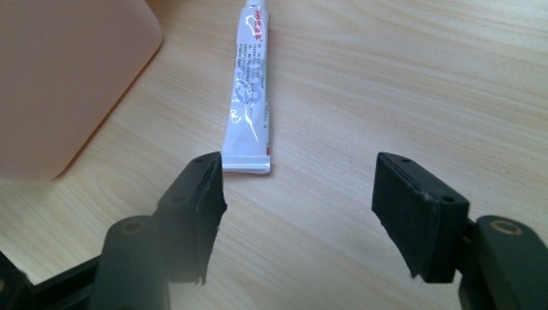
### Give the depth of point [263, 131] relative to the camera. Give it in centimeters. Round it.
16 cm

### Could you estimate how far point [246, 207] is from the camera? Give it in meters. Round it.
0.16 m

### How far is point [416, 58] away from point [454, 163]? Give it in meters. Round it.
0.07 m

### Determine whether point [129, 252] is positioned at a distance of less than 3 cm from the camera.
no

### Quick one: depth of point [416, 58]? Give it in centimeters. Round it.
17 cm

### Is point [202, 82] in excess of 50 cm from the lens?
no

